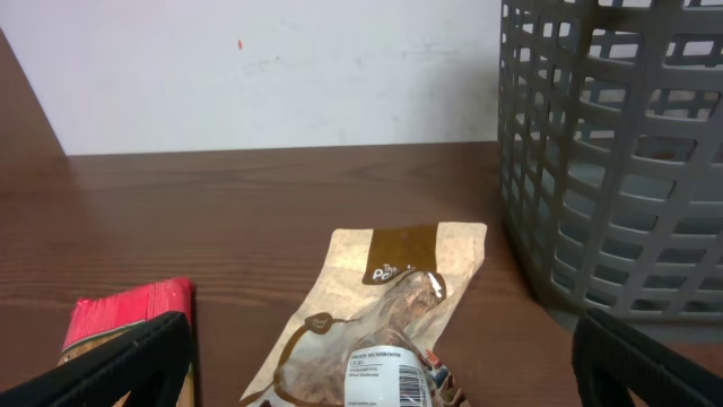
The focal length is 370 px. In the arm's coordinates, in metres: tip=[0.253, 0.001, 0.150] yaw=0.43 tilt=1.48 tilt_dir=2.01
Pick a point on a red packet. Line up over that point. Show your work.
Red packet: pixel (124, 317)
Spot straight below the gripper: below the image
Gap right in the image ≈ -0.191 m
Gap up in the image ≈ 0.128 m
Image right, in the arm's axes = (cos(yaw), sin(yaw)) = (cos(0.43), sin(0.43)) = (0.909, 0.417)
Image up, in the arm's axes = (-sin(yaw), cos(yaw)) = (-0.417, 0.909)
Move = gap right × image right + gap up × image up = -0.191 × (0.909, 0.417) + 0.128 × (-0.417, 0.909) = (-0.227, 0.037) m
Target = tip + move = (0.253, 0.001) + (-0.227, 0.037) = (0.026, 0.038) m
Length of the move = √((-0.227)² + 0.037²) = 0.230 m
Lined up before the move (within 0.02 m)? 0.230 ≥ 0.02, so no
